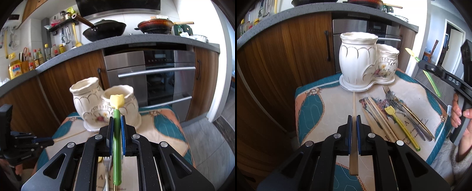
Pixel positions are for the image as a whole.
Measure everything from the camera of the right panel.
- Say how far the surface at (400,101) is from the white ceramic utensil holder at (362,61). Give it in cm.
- 16.0 cm
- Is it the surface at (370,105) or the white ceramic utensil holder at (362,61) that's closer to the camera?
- Should be the white ceramic utensil holder at (362,61).
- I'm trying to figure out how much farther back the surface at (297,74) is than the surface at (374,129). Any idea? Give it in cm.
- About 17.0 cm further away.
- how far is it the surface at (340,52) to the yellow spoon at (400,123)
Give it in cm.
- Around 21.3 cm, point to point.
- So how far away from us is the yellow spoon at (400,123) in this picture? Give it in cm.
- Depth: 18.2 cm.
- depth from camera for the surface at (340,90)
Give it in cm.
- Looks like 25.9 cm.
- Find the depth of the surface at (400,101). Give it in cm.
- 23.8 cm or so.
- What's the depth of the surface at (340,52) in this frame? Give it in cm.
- Maybe 18.9 cm.
